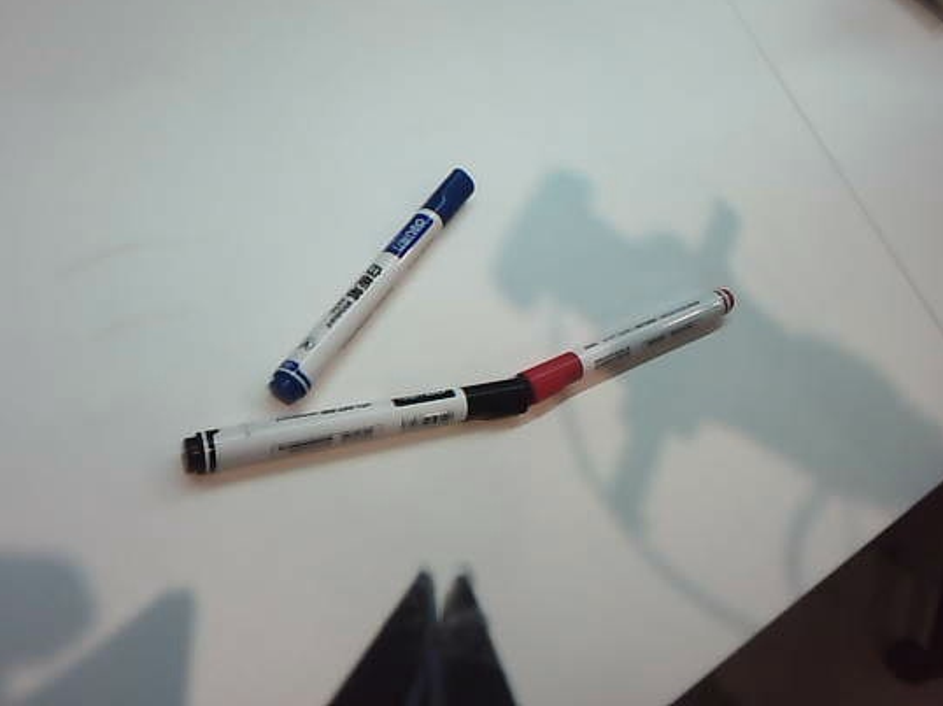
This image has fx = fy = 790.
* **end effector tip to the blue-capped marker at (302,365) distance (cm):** 24.0
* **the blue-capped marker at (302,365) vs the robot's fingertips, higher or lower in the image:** higher
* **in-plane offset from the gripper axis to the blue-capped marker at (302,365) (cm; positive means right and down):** (-8.0, 10.4)
